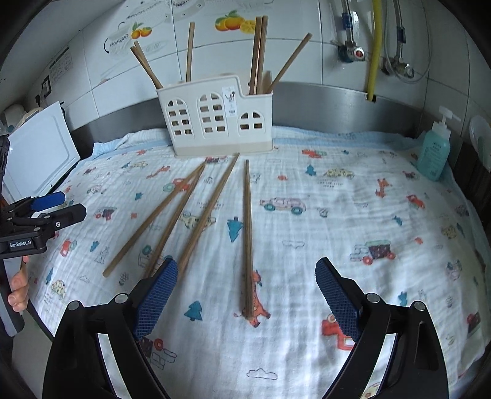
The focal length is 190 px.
Along the camera's viewing axis, the spot at (269, 102) is 260 mm out.
In camera coordinates, the holder at (214, 120) has a depth of 282 mm.
The spot at (291, 232) has a depth from the camera of 195 mm.
In camera coordinates, the spot at (125, 290) has a depth of 155 mm.
